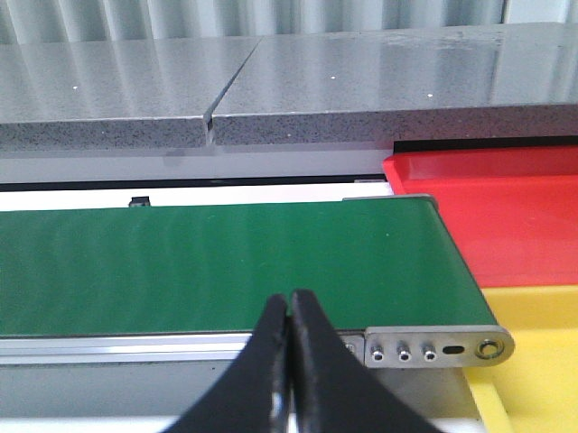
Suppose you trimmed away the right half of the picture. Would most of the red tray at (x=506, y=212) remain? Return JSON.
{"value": "no"}

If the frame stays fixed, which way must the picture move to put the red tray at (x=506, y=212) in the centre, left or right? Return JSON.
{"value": "left"}

